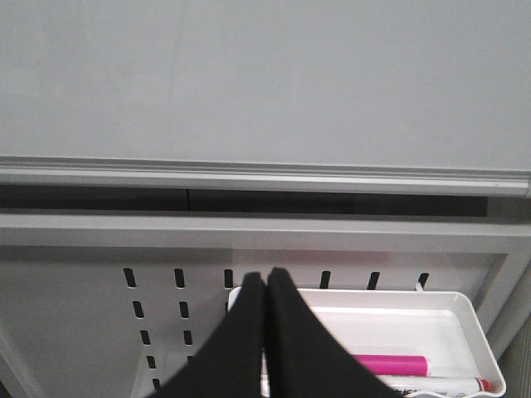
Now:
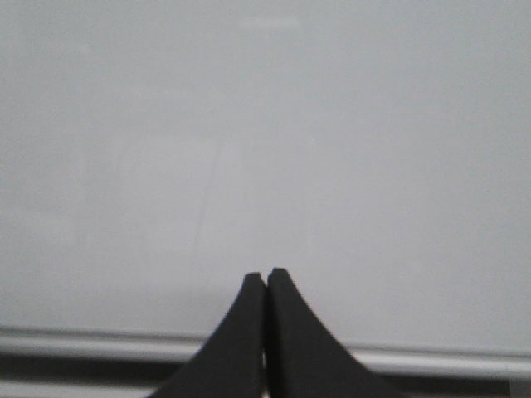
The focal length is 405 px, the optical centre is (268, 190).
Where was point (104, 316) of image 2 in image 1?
[63, 149]
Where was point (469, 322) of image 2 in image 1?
[464, 150]
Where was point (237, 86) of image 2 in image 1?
out of view
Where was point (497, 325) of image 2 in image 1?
[493, 153]
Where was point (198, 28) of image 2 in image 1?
out of view
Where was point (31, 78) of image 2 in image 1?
out of view
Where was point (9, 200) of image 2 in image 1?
out of view
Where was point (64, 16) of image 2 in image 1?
out of view
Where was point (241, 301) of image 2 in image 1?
on the gripper
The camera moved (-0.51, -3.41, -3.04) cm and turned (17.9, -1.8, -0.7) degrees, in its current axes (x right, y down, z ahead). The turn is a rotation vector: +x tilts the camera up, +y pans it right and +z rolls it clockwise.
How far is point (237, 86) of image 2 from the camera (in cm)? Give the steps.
Match in image 1: out of view, so can't triangulate
Depth by eye ≈ 23.9 cm
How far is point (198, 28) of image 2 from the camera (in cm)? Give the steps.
Match in image 1: out of view, so can't triangulate
Depth by eye ≈ 23.0 cm
